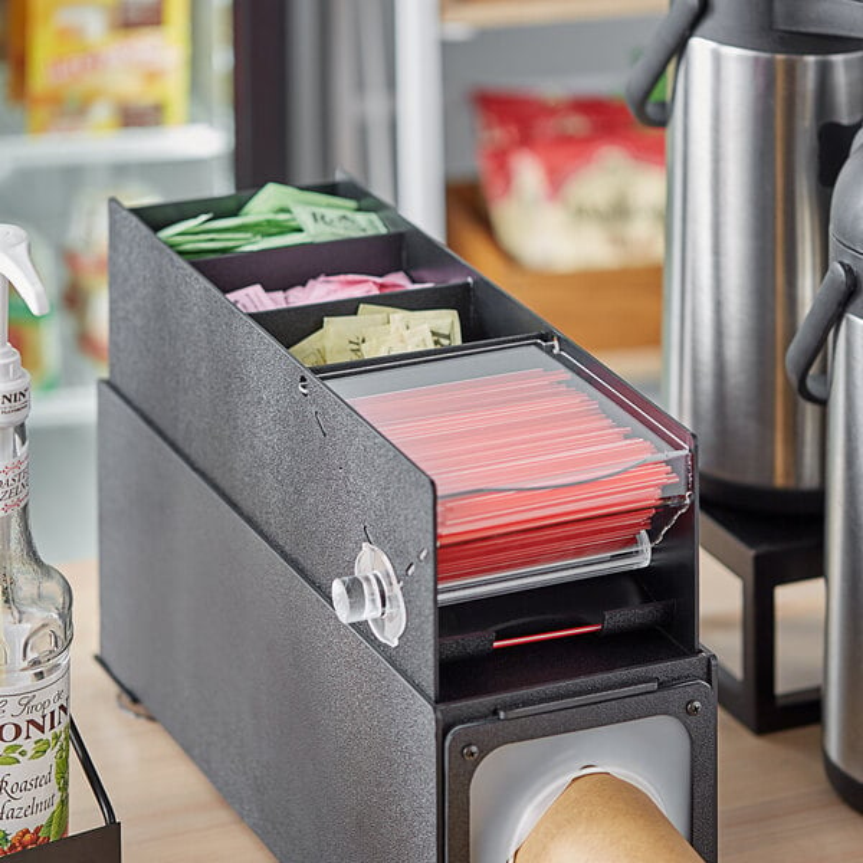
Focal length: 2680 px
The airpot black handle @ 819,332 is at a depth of 1.75 meters.
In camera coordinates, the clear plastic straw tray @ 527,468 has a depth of 1.61 meters.
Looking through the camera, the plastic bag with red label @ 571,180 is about 3.82 meters away.
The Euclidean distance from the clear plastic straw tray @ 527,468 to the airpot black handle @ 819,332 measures 0.25 meters.
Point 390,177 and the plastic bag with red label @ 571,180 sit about 0.30 meters from each other.
